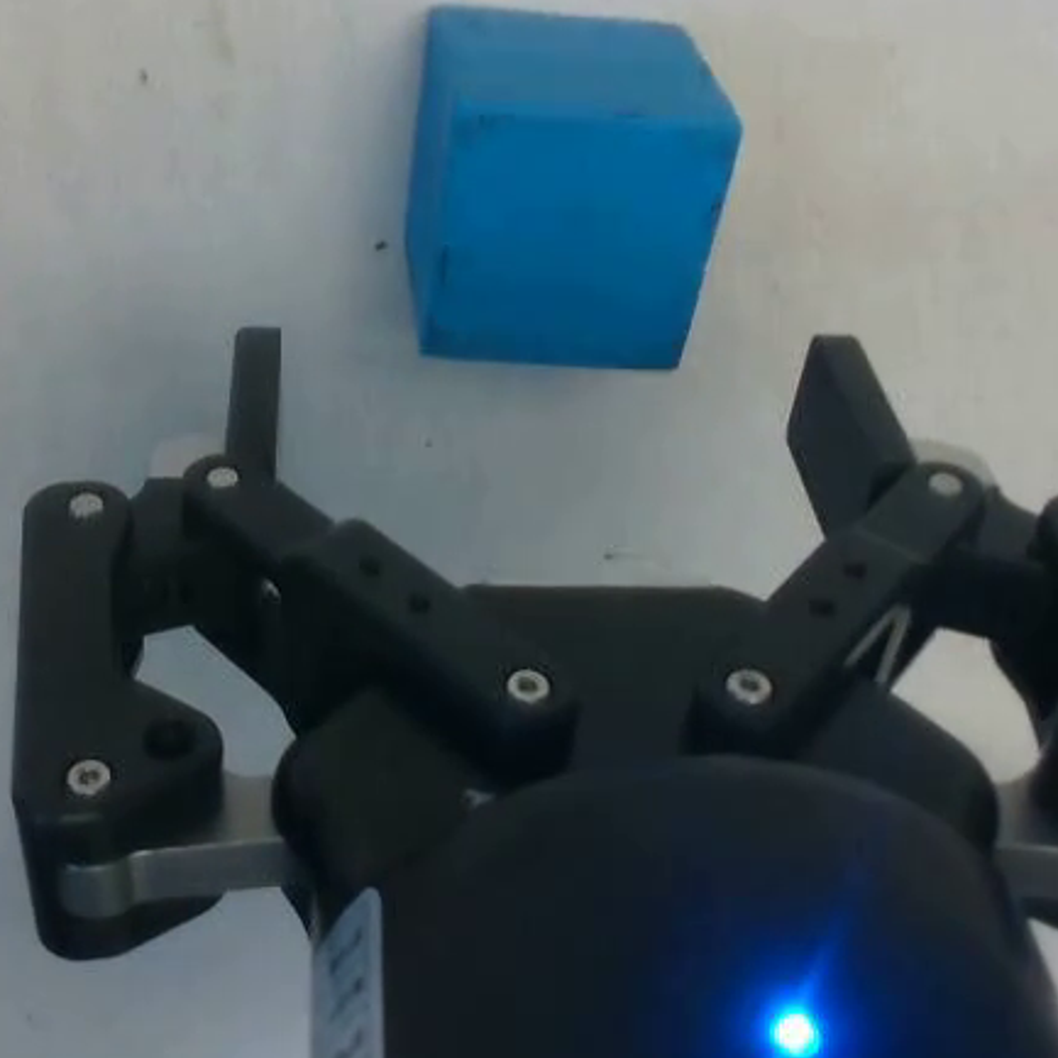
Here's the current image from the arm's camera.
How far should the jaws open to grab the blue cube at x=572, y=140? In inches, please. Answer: I'd say 2.3 in.
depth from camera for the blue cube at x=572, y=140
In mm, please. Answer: It's about 250 mm away.
